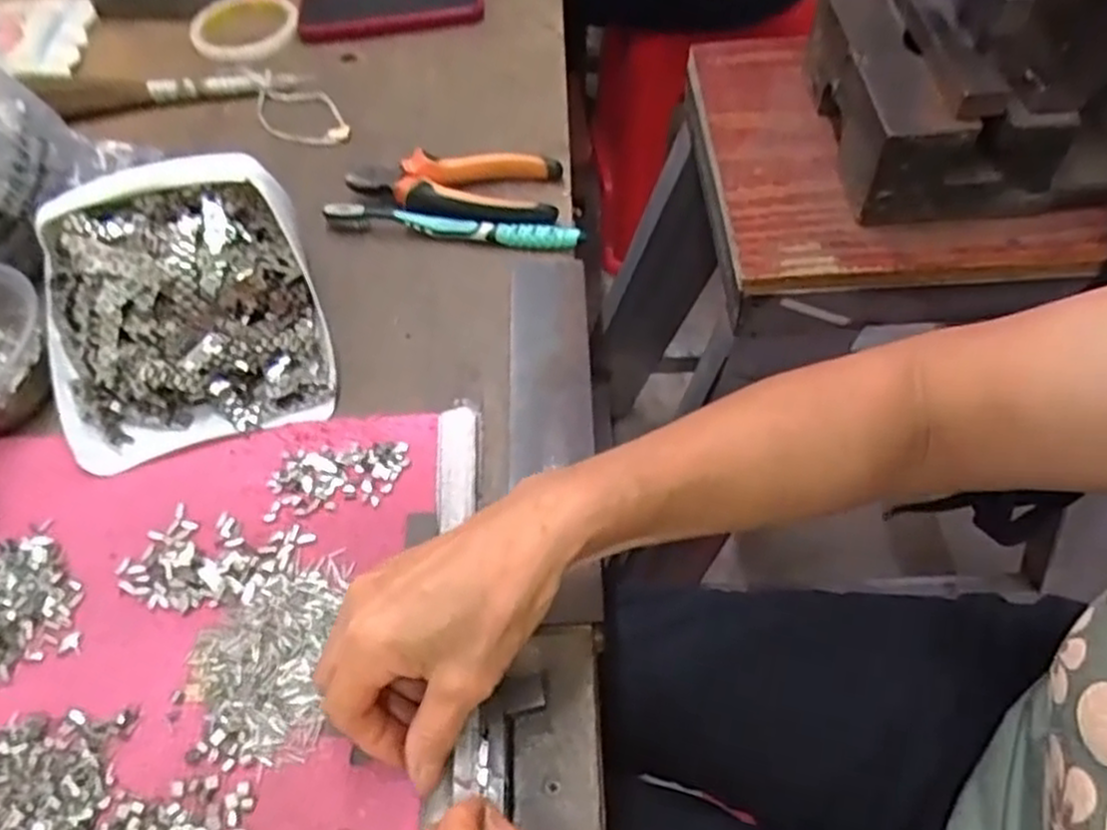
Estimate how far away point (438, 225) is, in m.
0.55
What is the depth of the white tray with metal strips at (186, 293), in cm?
46.6
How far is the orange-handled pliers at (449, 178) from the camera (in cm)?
56.8
